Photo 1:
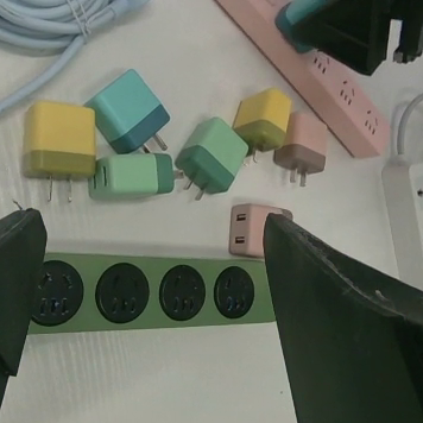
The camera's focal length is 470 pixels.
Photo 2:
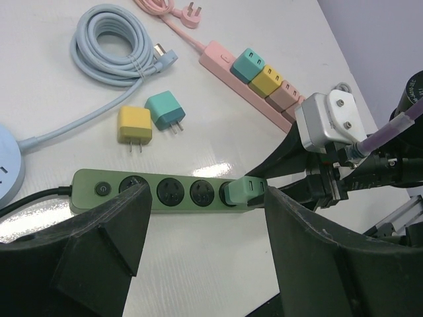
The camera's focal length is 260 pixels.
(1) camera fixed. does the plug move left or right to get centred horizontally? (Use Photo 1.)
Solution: left
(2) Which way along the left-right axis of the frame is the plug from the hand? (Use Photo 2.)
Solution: left
